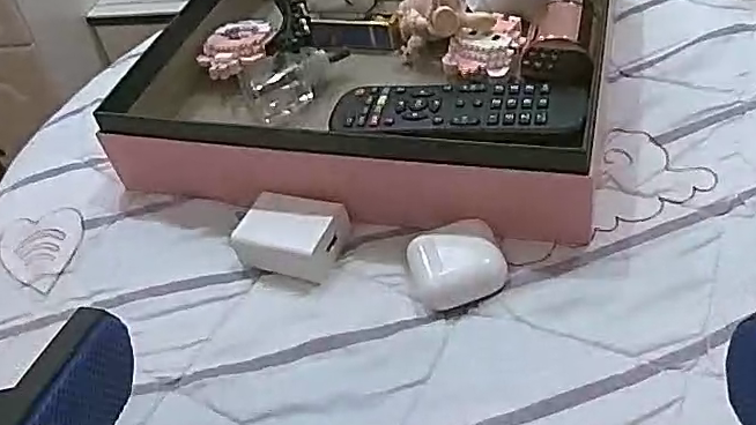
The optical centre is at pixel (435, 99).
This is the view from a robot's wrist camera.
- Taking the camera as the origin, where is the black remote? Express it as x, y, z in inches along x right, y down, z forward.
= (1.0, -0.2, 16.0)
